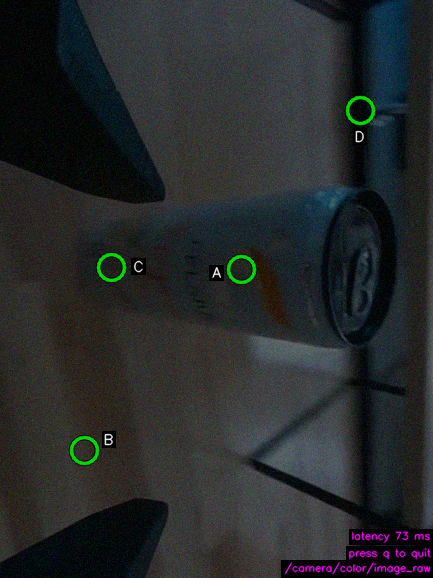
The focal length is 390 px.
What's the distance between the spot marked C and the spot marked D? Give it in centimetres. about 36.1 cm
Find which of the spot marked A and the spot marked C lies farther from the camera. the spot marked C
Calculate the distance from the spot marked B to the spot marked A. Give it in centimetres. about 16.7 cm
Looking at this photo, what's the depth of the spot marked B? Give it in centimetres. about 22.9 cm
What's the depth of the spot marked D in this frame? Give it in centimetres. about 43.0 cm
